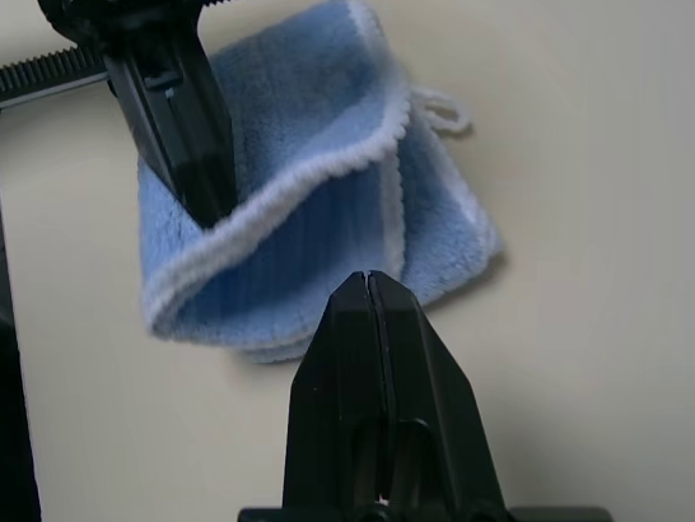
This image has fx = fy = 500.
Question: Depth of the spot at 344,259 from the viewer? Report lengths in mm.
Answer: 221

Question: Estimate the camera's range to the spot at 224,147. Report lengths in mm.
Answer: 178

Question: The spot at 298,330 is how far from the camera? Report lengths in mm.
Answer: 220

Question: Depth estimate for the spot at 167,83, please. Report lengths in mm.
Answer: 171

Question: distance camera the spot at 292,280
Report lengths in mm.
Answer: 221

